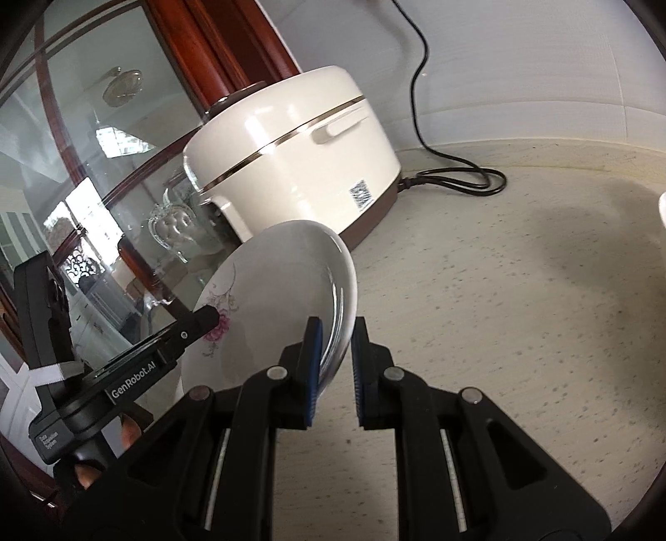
Question: Tell me the distance from the viewpoint to the spot at pixel (431, 326). Roughly is fine. Say it as you would aloud.
Answer: nineteen centimetres

Question: Is the spot at pixel (321, 309) more remote from the camera than the spot at pixel (409, 234)? (yes/no)
Answer: no

Question: What depth would a depth sensor at the camera report for the spot at pixel (168, 209)? Roughly is fine. Say it as you would aloud.
Answer: forty-four centimetres

Question: Is the spot at pixel (240, 395) in front of the spot at pixel (265, 291), as seen from the camera? (yes/no)
Answer: yes

Question: For this image, determine the depth of the spot at pixel (386, 83). Roughly is fine. Say it as you would aloud.
Answer: thirty-four centimetres

